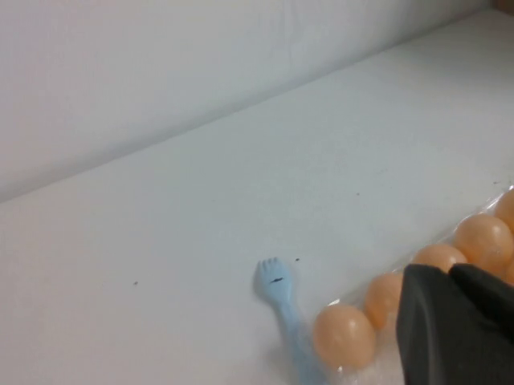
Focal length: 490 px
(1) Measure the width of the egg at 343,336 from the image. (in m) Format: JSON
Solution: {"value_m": 0.042}
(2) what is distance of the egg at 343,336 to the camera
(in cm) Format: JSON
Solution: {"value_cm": 32.8}
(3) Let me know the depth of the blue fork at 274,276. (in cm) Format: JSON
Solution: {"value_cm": 43.9}
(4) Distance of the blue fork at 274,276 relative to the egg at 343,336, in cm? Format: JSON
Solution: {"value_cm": 12.1}
